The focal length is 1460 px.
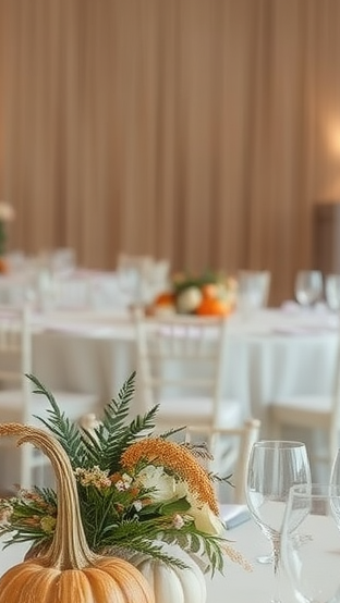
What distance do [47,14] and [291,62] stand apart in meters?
2.37

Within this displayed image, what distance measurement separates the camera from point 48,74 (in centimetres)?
1399

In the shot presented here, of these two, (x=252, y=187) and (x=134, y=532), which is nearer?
(x=134, y=532)

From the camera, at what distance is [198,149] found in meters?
14.2

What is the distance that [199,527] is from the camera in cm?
205

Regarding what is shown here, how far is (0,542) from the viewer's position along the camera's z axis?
8.48 feet

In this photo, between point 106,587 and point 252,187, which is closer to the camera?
point 106,587

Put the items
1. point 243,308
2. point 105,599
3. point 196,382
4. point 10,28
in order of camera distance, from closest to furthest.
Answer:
point 105,599, point 196,382, point 243,308, point 10,28

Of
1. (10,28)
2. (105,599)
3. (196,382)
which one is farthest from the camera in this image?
(10,28)

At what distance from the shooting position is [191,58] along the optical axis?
14106 millimetres

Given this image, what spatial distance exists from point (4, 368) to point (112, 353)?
0.72 metres

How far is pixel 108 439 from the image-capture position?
2132 mm

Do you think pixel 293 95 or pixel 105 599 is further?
pixel 293 95

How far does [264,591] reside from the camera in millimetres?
2298

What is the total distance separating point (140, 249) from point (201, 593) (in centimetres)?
1220

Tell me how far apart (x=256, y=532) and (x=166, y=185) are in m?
11.6

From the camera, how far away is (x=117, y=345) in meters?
6.34

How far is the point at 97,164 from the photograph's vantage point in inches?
558

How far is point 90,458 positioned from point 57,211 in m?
12.2

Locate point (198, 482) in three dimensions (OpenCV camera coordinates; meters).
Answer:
(0.04, 0.25, 2.00)

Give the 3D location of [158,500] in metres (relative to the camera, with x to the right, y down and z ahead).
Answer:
(-0.02, 0.28, 2.04)

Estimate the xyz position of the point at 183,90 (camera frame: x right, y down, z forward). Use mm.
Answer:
(131, -2021, 14141)

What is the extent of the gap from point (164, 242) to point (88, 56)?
191cm
